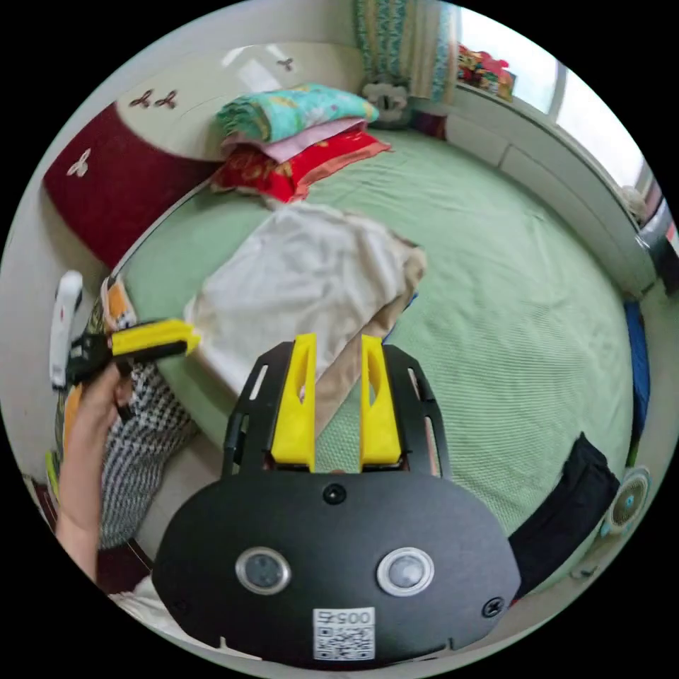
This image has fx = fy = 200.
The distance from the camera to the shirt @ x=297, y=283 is 26.6 centimetres.
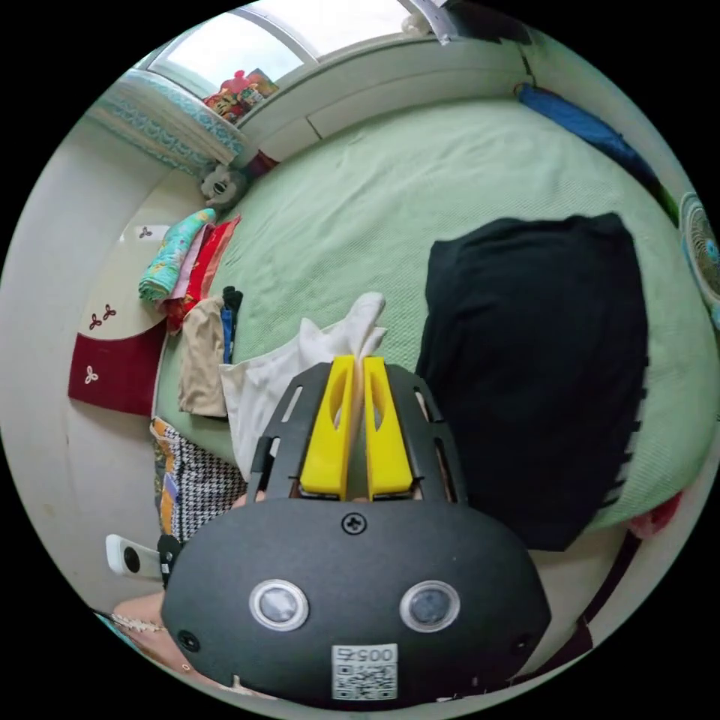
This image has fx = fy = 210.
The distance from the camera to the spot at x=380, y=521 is 4.5 centimetres.
